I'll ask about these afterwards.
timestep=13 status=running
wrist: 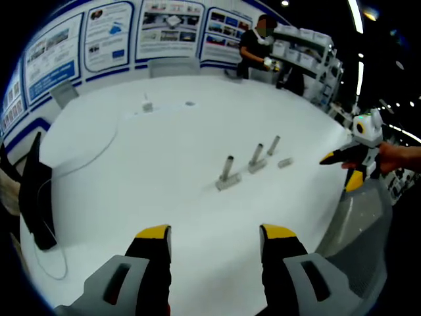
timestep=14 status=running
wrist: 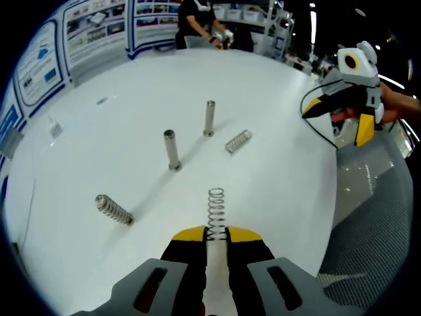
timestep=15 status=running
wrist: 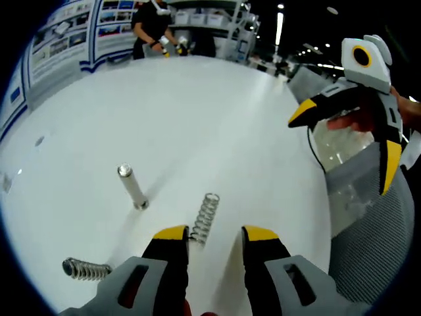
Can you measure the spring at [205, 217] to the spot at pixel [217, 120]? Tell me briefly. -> Just about 18.5 centimetres.
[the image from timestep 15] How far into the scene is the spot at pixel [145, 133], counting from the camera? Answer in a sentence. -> The camera is 19.6 centimetres from the spot at pixel [145, 133].
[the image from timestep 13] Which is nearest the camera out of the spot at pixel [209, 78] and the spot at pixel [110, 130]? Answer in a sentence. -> Pretty sure it's the spot at pixel [110, 130].
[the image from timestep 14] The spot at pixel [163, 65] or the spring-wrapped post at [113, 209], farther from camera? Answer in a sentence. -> The spot at pixel [163, 65] is farther.
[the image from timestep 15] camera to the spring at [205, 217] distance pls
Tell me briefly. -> About 13.0 centimetres.
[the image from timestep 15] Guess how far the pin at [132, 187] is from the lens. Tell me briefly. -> 9.4 centimetres from the camera.
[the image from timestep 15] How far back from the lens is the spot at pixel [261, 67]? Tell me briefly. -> 419.4 centimetres or so.
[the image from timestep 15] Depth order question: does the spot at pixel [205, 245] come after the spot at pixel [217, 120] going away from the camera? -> No
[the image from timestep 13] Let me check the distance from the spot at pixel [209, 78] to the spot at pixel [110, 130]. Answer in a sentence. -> I get 87.1 centimetres.
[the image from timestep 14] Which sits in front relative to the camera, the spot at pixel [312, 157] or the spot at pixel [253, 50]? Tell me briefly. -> Going with the spot at pixel [312, 157].
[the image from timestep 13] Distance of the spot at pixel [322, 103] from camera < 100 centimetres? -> No
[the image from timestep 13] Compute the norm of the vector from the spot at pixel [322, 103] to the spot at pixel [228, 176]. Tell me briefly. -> Roughly 356.4 centimetres in a straight line.
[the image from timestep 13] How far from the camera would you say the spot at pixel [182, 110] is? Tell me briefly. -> Looks like 46.1 centimetres.
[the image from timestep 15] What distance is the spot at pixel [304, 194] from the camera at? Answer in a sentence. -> I'd estimate 17.2 centimetres.
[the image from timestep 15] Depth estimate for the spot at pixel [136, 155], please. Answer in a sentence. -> The camera is 16.4 centimetres from the spot at pixel [136, 155].
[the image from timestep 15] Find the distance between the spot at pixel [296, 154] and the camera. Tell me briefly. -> Roughly 23.6 centimetres.
